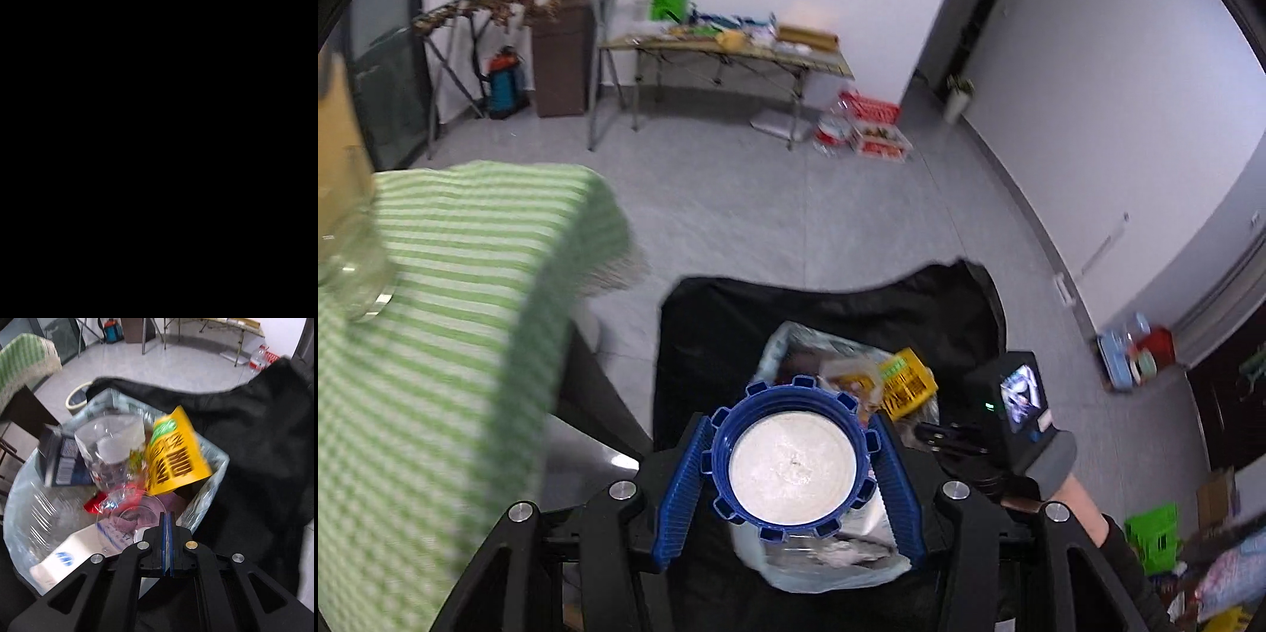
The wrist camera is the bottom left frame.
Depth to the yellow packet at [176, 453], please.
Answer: About 0.113m
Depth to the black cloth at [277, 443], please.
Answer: About 0.135m
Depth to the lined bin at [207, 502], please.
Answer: About 0.119m
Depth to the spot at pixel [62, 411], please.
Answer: About 1.069m
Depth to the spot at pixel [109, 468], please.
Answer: About 0.128m
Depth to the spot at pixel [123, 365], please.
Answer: About 1.222m
